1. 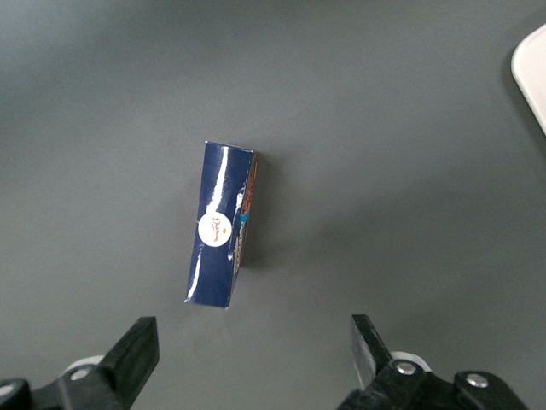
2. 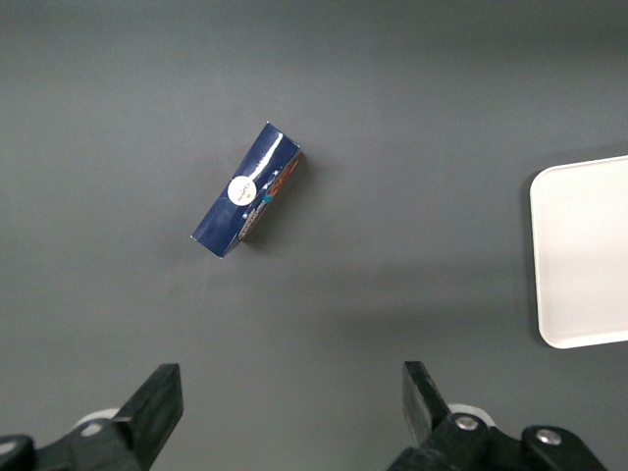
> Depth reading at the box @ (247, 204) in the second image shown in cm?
42.1
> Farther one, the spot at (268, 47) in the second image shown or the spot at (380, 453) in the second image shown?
spot at (380, 453) in the second image shown
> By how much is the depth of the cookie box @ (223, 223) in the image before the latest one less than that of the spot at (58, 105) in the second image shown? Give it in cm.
23.2
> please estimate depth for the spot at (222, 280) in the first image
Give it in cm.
30.1
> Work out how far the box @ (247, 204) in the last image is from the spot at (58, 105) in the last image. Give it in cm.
32.9
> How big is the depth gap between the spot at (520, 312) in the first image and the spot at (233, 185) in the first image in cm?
13.8
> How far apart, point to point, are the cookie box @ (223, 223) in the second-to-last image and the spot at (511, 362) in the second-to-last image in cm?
42.7
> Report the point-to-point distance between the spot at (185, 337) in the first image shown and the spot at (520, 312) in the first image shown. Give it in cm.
43.3
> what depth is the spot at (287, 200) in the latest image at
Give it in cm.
53.5
